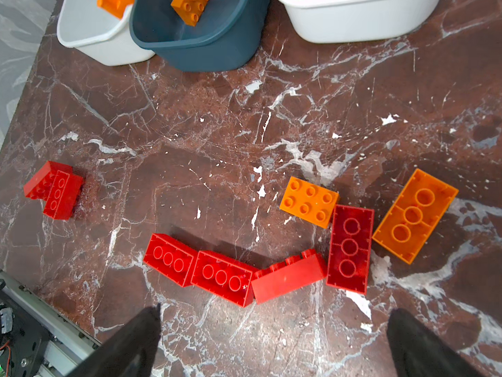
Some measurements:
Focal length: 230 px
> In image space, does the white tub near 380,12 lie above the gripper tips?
yes
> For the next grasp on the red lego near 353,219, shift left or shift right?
right
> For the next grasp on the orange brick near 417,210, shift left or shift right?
right
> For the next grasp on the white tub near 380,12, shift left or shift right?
right
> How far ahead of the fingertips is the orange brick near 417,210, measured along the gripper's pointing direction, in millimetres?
92 millimetres
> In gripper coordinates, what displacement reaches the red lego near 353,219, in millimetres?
right by 73 millimetres, then down by 25 millimetres, then forward by 102 millimetres
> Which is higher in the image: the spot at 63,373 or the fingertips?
the fingertips
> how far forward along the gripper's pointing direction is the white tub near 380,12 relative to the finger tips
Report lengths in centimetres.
17.9 centimetres
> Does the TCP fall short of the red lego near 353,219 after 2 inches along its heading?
yes
